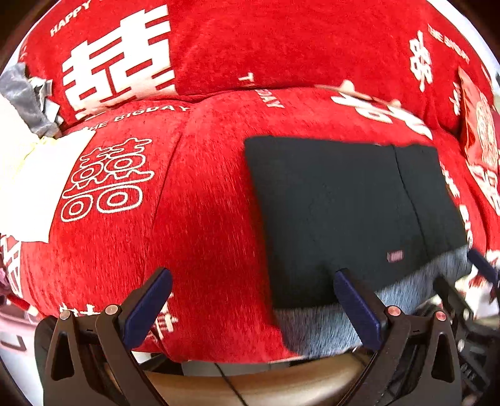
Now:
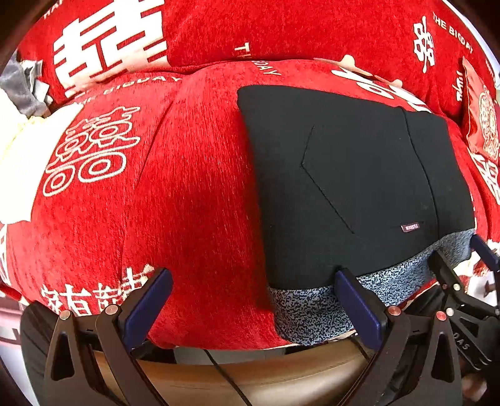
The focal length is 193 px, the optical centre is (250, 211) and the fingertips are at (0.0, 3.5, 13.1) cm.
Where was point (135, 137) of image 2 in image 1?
[149, 171]
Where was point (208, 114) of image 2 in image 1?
[217, 153]
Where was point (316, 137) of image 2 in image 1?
[314, 183]
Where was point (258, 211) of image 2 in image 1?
[263, 249]
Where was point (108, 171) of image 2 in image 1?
[126, 204]
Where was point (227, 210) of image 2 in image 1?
[236, 248]
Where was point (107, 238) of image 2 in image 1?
[129, 267]
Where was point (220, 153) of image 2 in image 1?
[229, 194]
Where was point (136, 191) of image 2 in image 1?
[154, 225]
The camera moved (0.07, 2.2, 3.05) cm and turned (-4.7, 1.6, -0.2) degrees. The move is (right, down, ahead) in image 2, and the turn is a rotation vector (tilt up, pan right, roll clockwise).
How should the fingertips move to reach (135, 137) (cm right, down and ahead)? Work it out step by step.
Same point in image 1: (149, 171)
Lens distortion: too large to triangulate
Depth by eye: about 22.5 cm
Right of the camera: about -16.5 cm
Down from the camera: about -10.7 cm
From the fingertips = (right, down, depth) - fingertips = (-16.5, -10.7, 22.5) - (0.0, 3.5, 13.1) = (-16.5, -14.2, 9.4) cm
If I closed now, would that point be between the fingertips? no
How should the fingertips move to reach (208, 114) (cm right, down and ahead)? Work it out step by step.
Same point in image 1: (217, 153)
Lens distortion: too large to triangulate
Depth by eye: about 22.6 cm
Right of the camera: about -5.5 cm
Down from the camera: about -12.8 cm
From the fingertips = (right, down, depth) - fingertips = (-5.5, -12.8, 22.6) - (0.0, 3.5, 13.1) = (-5.5, -16.3, 9.5) cm
If I closed now, would that point be between the fingertips? no
